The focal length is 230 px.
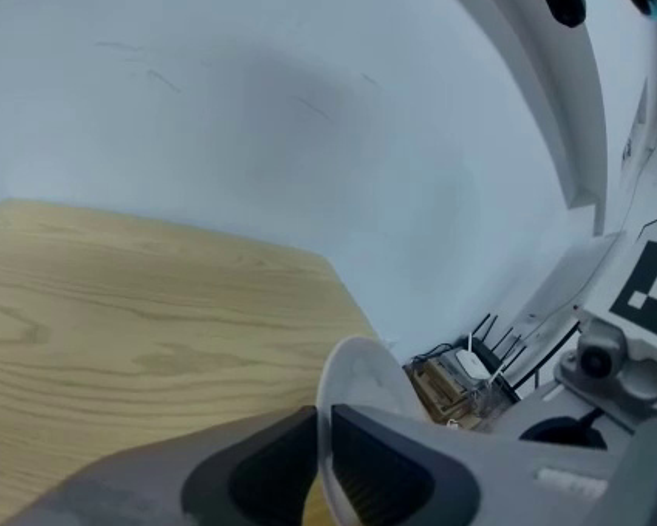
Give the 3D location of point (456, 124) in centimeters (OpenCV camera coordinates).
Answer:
(27.3, -29.8, 43.5)

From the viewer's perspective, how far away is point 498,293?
3.215 feet

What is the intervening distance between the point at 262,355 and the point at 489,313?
1.253m

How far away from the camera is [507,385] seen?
1118 millimetres

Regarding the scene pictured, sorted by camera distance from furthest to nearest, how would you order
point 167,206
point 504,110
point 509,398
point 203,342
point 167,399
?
point 509,398
point 504,110
point 167,206
point 203,342
point 167,399

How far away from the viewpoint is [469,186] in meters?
0.543

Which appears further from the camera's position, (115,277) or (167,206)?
(167,206)

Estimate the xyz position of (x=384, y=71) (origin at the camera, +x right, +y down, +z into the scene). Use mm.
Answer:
(95, -318, 332)

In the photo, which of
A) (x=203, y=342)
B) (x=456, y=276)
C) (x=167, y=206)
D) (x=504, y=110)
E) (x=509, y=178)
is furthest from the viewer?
(x=456, y=276)

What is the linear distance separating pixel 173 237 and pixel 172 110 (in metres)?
0.177

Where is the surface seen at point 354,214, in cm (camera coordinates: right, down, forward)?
(5.2, -9.6, 45.8)

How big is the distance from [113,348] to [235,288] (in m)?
0.144

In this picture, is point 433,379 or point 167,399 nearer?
point 167,399

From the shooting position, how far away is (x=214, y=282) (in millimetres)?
251

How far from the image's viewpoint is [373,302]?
2.050 ft

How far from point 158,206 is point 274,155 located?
19.6 centimetres

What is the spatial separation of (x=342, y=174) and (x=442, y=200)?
281 mm

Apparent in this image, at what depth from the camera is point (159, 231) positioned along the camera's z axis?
0.288m

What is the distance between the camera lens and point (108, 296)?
0.162 metres

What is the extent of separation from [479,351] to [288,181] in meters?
1.271

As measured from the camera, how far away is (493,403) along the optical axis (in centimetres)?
104.4

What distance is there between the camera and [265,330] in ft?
0.732

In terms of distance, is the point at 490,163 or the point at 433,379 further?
the point at 433,379
